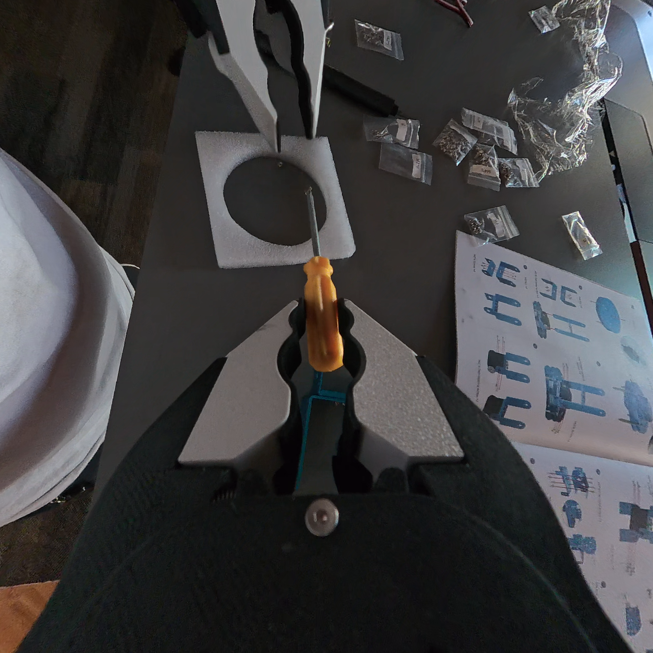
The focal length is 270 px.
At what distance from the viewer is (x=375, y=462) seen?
70 millimetres

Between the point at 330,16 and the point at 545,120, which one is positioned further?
the point at 545,120

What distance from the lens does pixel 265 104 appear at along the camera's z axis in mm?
193

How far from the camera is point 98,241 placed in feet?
3.77

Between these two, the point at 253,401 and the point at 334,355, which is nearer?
the point at 253,401

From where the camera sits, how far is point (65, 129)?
121.1 cm

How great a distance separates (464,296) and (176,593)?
0.30 m

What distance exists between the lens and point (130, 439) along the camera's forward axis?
7.04 inches

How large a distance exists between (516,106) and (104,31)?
80.36 inches

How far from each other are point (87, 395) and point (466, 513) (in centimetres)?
32.4

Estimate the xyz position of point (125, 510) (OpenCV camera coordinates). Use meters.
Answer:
(-0.040, 0.037, 0.055)

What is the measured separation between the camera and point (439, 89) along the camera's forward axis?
338 mm

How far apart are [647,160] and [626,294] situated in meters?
0.28

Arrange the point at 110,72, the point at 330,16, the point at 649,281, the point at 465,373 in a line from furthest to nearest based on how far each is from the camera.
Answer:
the point at 110,72
the point at 649,281
the point at 330,16
the point at 465,373

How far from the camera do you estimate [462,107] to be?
0.34 meters

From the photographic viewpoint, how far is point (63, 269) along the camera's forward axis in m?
0.21

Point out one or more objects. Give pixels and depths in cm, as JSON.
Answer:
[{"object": "screwdriver", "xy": [322, 318], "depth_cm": 13.6}, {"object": "printed instruction sheet", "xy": [551, 346], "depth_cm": 28.8}]

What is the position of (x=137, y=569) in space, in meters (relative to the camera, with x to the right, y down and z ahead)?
(-0.030, 0.039, 0.044)
